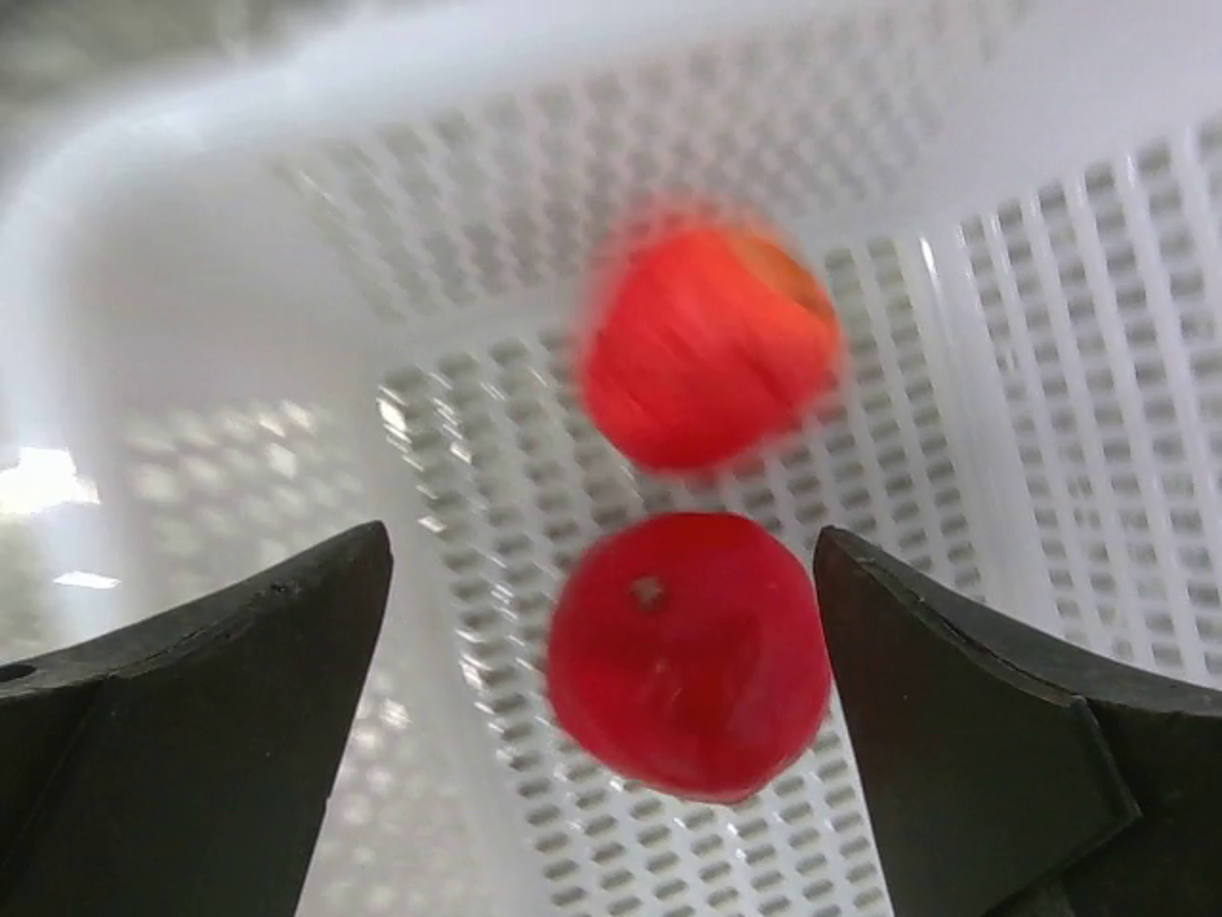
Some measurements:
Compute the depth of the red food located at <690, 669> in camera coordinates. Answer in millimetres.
roughly 183 millimeters

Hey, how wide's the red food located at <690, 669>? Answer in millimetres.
roughly 75 millimeters

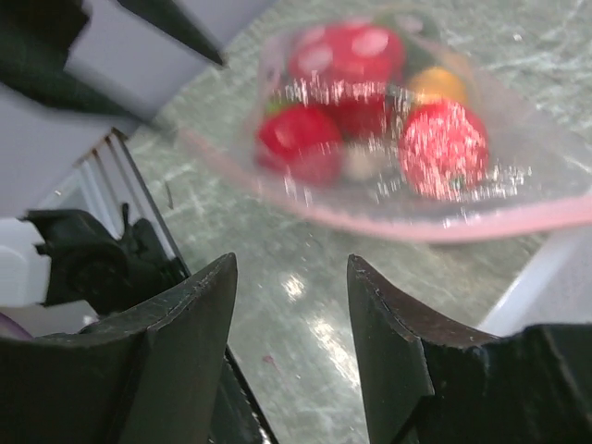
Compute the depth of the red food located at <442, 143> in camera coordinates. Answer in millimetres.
roughly 254 millimeters

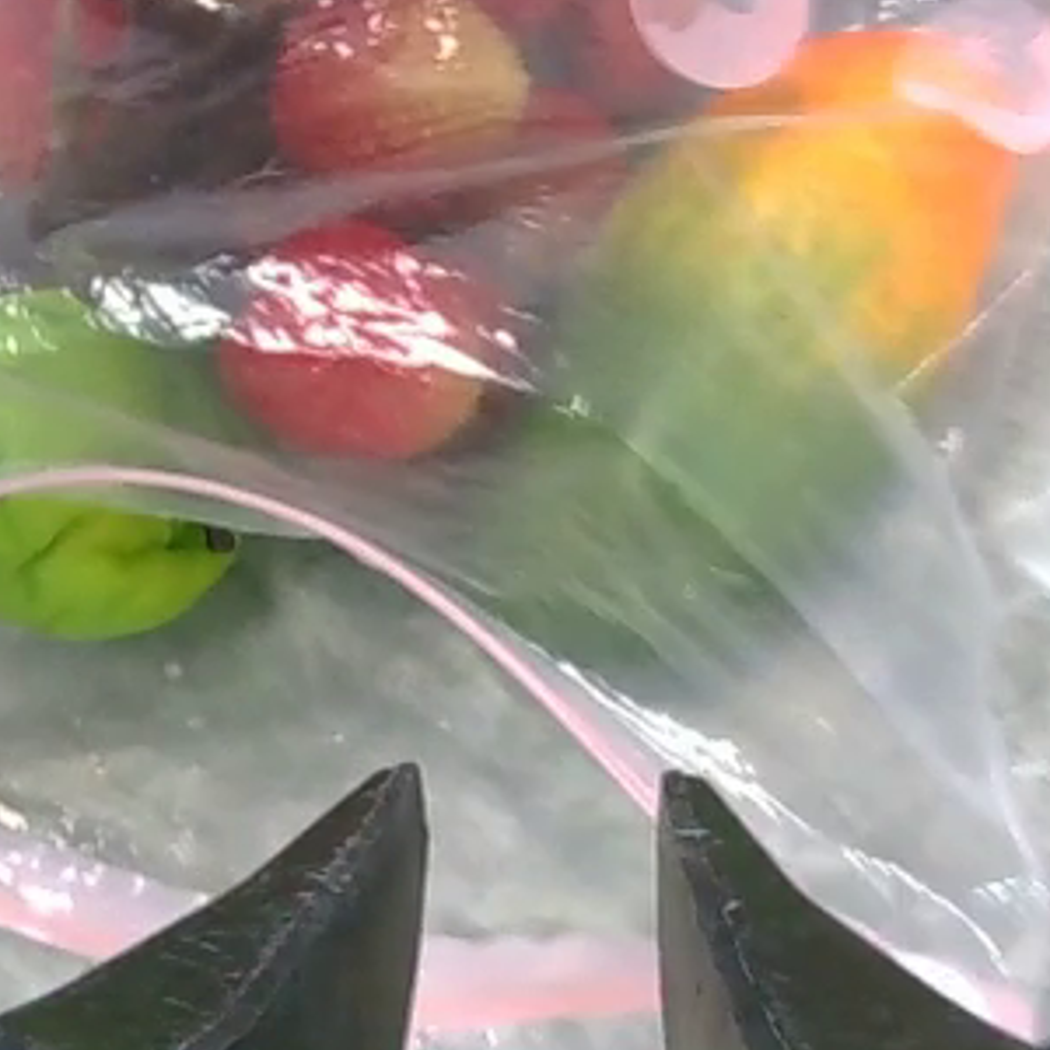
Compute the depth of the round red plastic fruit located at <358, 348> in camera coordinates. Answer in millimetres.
roughly 187 millimeters

